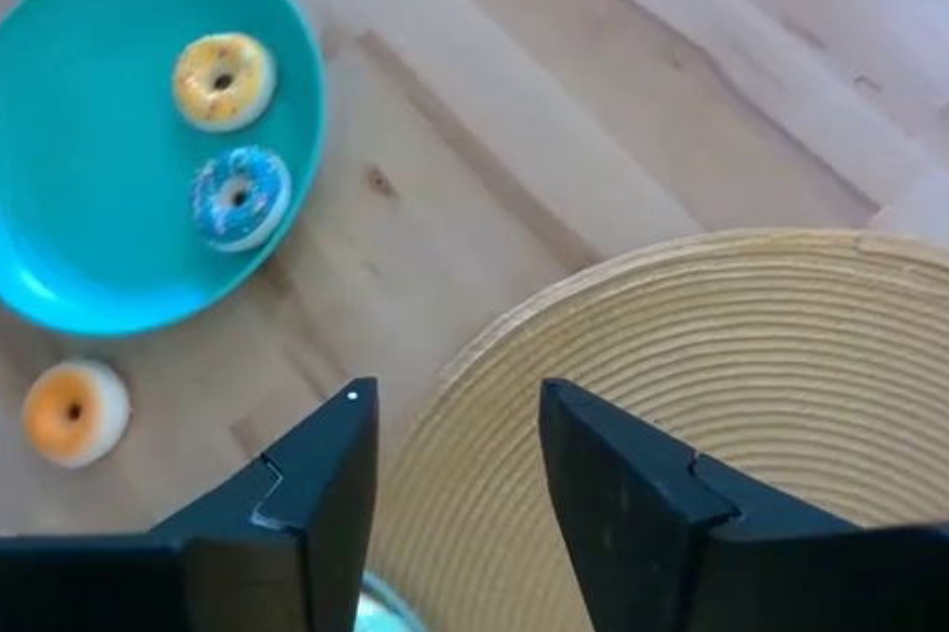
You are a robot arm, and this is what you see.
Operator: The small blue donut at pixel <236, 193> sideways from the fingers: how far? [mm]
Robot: Roughly 91 mm to the left.
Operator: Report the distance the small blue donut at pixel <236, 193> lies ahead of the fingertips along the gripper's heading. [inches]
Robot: 7 in forward.
